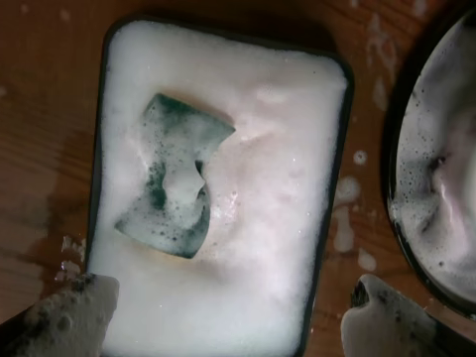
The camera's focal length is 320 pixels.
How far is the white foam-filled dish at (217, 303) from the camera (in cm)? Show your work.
Actual size ≈ 18.2 cm
Edges: (100, 182), (326, 222)
Size in the image = √((326 - 100)² + (222 - 182)²) = 230 px
Distance = focal length · actual size / size in the image = 320 · 18.2 / 230 = 25.3 cm
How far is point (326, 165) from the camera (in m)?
0.26
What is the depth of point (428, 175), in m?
0.31
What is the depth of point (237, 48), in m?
0.24
